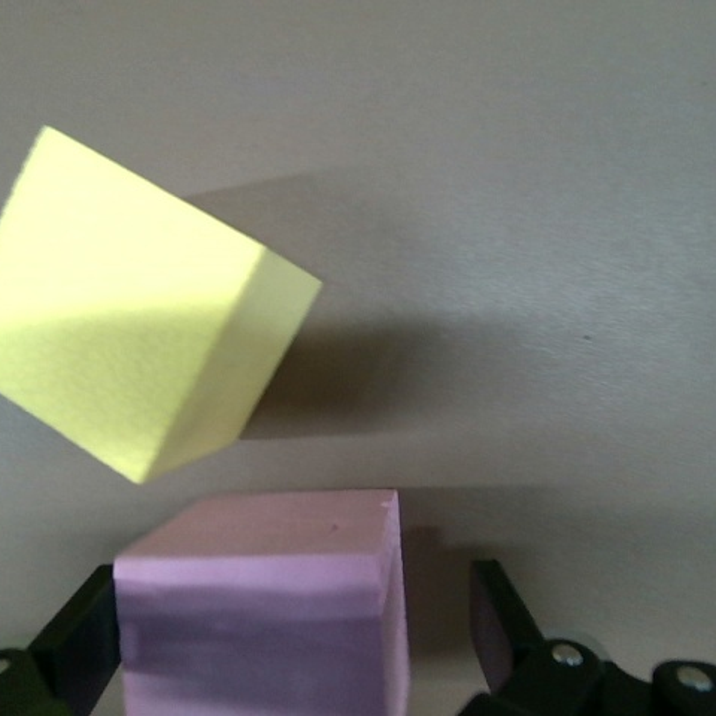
If the picture loses rows of pixels from its top, does the yellow cube @ (134, 321) outlast the pink block @ (261, 603)?
no

If the pink block @ (261, 603) tows the yellow cube @ (134, 321) behind it, which way is the pair heading in the image, right or left?
right

Exchanging the pink block @ (261, 603) with the yellow cube @ (134, 321), does the yellow cube @ (134, 321) travel toward the image's left or right side?
right

